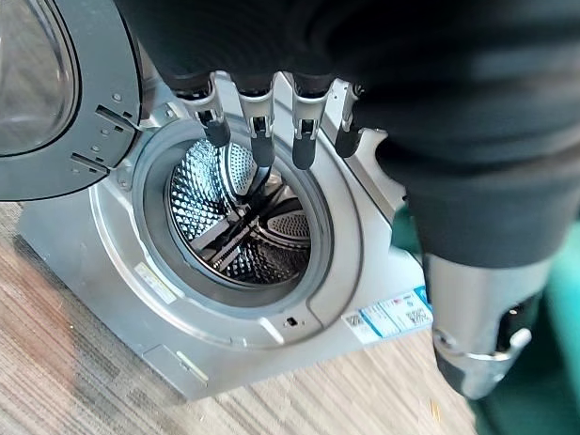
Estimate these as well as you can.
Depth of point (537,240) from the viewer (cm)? Roughly 7.3 cm.
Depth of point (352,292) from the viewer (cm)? Roughly 41.1 cm.
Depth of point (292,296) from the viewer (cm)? Roughly 44.6 cm.
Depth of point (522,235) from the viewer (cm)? Roughly 7.3 cm.
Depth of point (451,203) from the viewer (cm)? Roughly 6.8 cm.
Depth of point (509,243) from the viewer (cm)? Roughly 7.5 cm.
